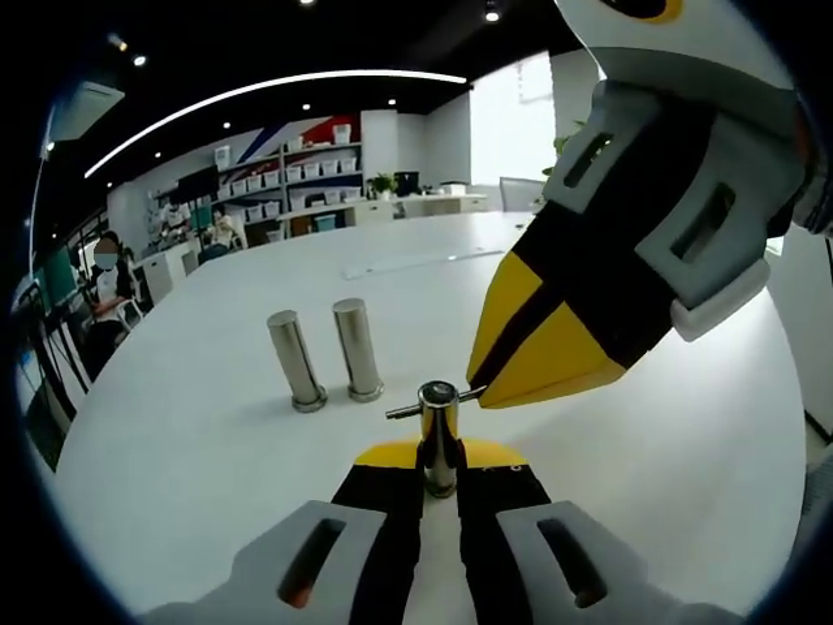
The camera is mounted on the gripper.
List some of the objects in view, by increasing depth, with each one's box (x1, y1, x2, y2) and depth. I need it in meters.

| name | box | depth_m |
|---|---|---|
| gray chair | [500, 177, 545, 212] | 1.523 |
| green potted plant | [368, 173, 397, 201] | 3.007 |
| white storage bin | [246, 174, 263, 191] | 3.782 |
| white storage bin | [263, 171, 280, 189] | 3.888 |
| white storage bin | [286, 165, 302, 182] | 3.977 |
| white storage bin | [245, 204, 263, 223] | 4.006 |
| white storage bin | [333, 124, 351, 145] | 4.105 |
| white storage bin | [263, 201, 280, 219] | 4.115 |
| white storage bin | [321, 160, 338, 176] | 4.214 |
| white storage bin | [289, 195, 306, 212] | 4.264 |
| white storage bin | [344, 188, 362, 203] | 4.605 |

